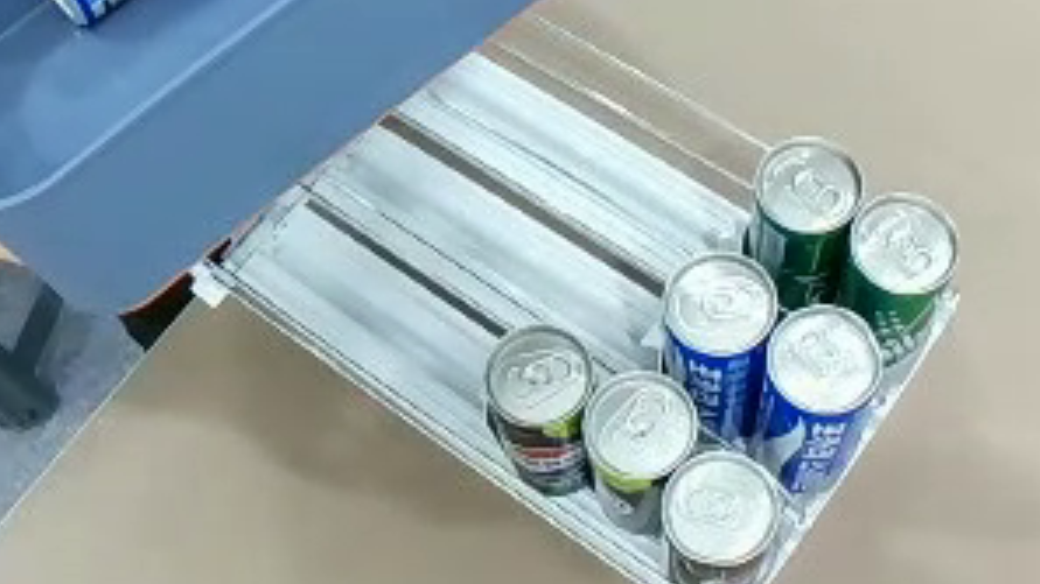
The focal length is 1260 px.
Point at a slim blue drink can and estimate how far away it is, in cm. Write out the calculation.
Location: (828, 368)
Edge pixels: (766, 394), (867, 406)
Apparent size = √((867 − 766)² + (406 − 394)²) = 102 px
Physical size ≈ 4.5 cm
Depth = focal length × physical size ÷ apparent size = 1260 × 4.5 ÷ 102 = 55.6 cm
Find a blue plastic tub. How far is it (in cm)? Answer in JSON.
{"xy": [113, 148], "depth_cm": 41.7}
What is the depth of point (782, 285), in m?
0.611
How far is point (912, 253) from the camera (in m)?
0.547
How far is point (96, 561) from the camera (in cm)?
71.0
